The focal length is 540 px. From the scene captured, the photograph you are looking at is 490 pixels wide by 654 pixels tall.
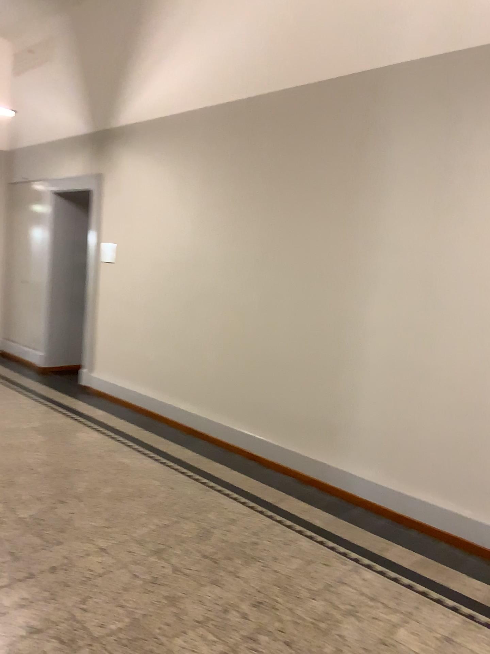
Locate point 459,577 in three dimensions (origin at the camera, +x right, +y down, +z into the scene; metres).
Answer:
(1.16, 1.39, 2.93)

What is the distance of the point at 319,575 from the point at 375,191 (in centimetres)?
247

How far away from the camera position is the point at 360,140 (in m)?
3.87

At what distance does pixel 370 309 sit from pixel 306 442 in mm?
1179

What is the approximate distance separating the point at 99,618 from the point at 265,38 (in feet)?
14.1

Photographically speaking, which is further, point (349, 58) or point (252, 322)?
point (252, 322)

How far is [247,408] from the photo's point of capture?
4.70 meters

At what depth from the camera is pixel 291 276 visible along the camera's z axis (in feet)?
14.3

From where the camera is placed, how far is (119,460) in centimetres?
422

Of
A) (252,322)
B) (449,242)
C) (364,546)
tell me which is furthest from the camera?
(252,322)

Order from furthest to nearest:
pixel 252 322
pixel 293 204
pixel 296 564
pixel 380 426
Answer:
pixel 252 322
pixel 293 204
pixel 380 426
pixel 296 564

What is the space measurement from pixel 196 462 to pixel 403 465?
5.29 feet

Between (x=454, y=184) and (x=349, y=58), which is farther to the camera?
(x=349, y=58)

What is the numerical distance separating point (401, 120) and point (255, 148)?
138 cm

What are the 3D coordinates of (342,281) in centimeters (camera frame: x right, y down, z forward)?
(72, -28, 399)

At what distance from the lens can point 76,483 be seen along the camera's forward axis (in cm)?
374

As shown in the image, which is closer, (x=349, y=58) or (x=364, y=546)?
(x=364, y=546)

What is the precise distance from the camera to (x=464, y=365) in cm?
333

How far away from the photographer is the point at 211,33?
498cm

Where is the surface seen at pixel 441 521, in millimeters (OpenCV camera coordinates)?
(1249, 1272, 3434)

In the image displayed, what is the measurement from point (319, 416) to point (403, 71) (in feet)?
8.20

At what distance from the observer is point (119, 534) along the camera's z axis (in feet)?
10.2

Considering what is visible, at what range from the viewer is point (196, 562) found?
2887mm
